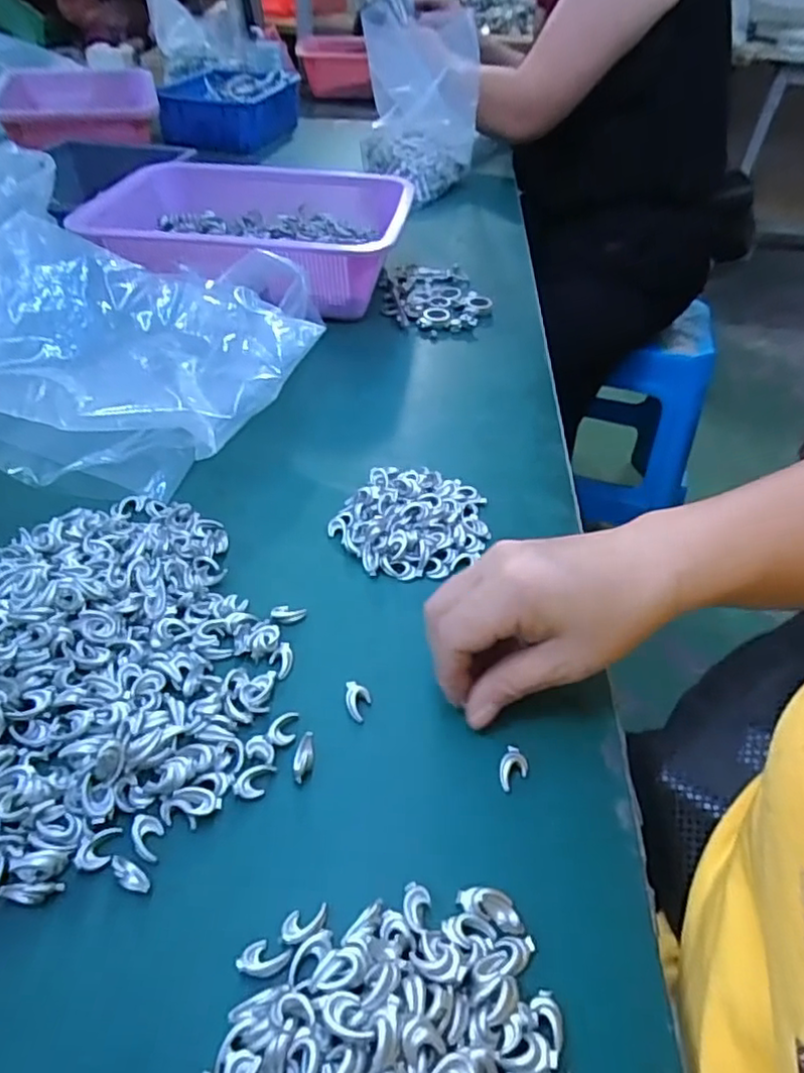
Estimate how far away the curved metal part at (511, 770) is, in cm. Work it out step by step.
Opposite edges: (509, 745), (509, 792)
True size ≈ 2.2 cm
Size in the image = 792 − 745 = 47 px
Focal length ≈ 640 px
Distance from the camera = focal length × true size / size in the image = 640 × 2.2 / 47 = 30.0 cm
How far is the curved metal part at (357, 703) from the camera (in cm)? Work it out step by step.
Opposite edges: (357, 683), (357, 723)
True size ≈ 2.0 cm
Size in the image = 723 − 683 = 40 px
Distance from the camera = focal length × true size / size in the image = 640 × 2.0 / 40 = 32.0 cm
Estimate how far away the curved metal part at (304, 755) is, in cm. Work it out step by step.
Opposite edges: (307, 732), (300, 785)
True size ≈ 2.5 cm
Size in the image = √((307 − 300)² + (785 − 732)²) = 53 px
Distance from the camera = focal length × true size / size in the image = 640 × 2.5 / 53 = 30.2 cm
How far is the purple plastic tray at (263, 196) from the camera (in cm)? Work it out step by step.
Opposite edges: (68, 215), (371, 302)
True size ≈ 32.6 cm
Size in the image = √((371 − 68)² + (302 − 215)²) = 315 px
Distance from the camera = focal length × true size / size in the image = 640 × 32.6 / 315 = 66.2 cm
